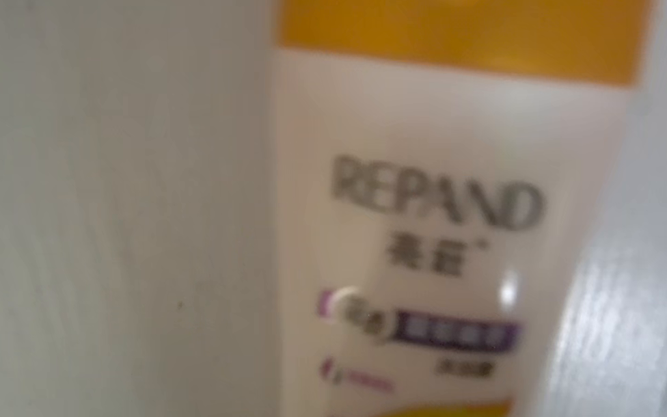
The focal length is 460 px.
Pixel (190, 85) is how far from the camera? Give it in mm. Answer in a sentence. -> Measured from the camera, pixel (190, 85) is 71 millimetres away.
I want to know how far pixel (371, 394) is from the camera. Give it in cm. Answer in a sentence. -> From the viewpoint of this photo, pixel (371, 394) is 6.1 centimetres away.
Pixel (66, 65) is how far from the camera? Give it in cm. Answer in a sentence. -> The distance from the camera to pixel (66, 65) is 7.2 centimetres.
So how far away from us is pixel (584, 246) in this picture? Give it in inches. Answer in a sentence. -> Pixel (584, 246) sits 2.7 inches from the camera.
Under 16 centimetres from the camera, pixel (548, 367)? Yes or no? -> Yes
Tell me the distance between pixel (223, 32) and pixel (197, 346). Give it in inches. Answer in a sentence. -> The straight-line distance between pixel (223, 32) and pixel (197, 346) is 2.0 inches.
